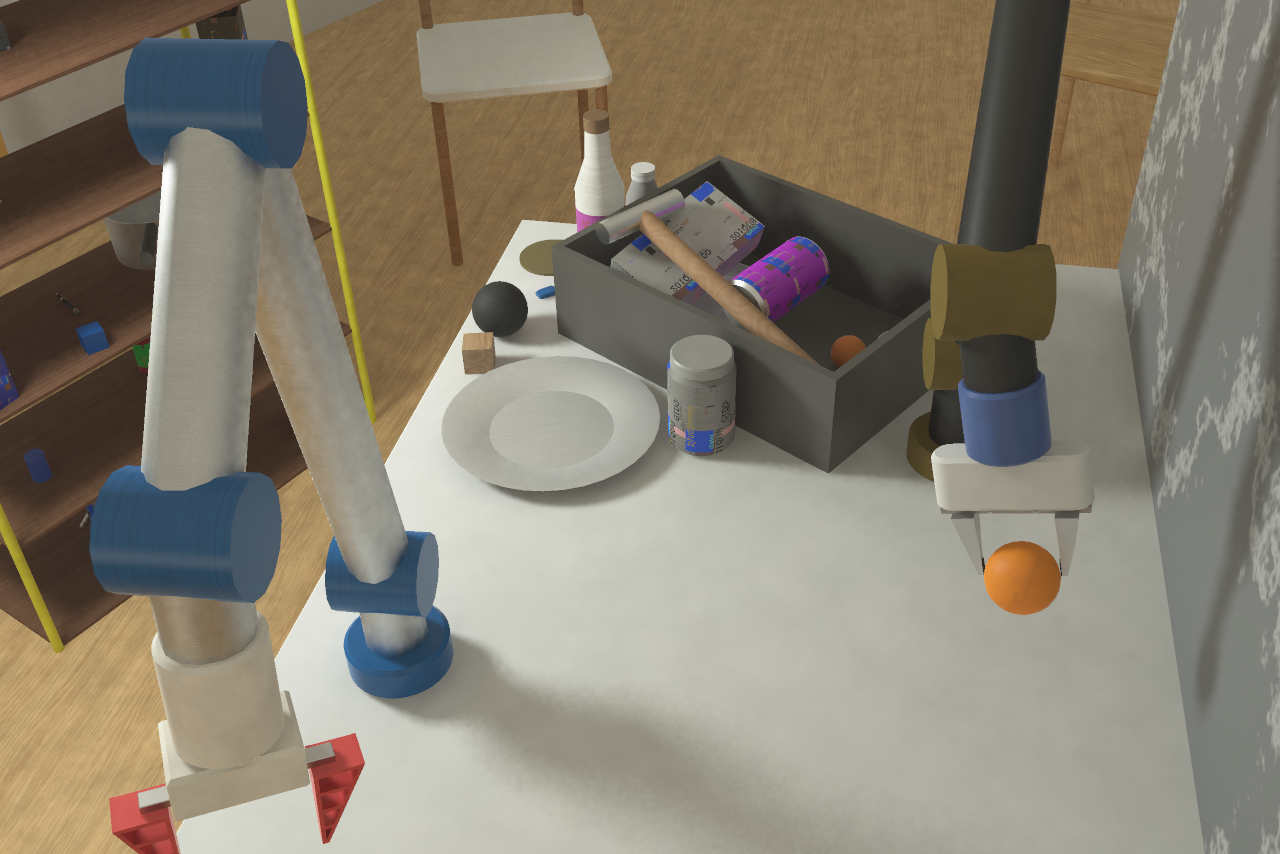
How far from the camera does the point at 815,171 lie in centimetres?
356.7

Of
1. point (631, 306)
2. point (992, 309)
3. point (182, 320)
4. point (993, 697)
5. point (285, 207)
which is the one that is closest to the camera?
point (182, 320)

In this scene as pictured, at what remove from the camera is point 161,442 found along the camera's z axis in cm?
69.0

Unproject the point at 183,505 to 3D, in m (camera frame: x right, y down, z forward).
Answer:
(-0.239, 0.041, 0.680)

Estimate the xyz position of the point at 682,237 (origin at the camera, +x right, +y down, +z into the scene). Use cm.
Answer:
(4.9, -22.0, 150.5)

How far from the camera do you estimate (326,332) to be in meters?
0.855

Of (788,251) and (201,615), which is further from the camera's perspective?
(788,251)

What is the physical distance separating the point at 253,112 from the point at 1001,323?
53.2cm

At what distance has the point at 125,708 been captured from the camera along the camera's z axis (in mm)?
2142

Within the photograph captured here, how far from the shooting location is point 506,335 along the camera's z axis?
1542mm

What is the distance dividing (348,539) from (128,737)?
51.37 inches

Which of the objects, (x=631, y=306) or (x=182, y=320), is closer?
(x=182, y=320)

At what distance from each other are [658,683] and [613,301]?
492 millimetres

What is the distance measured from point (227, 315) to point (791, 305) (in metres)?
0.847

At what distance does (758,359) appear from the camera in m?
1.337

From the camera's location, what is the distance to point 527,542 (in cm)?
127.7

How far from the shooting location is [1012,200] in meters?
0.941

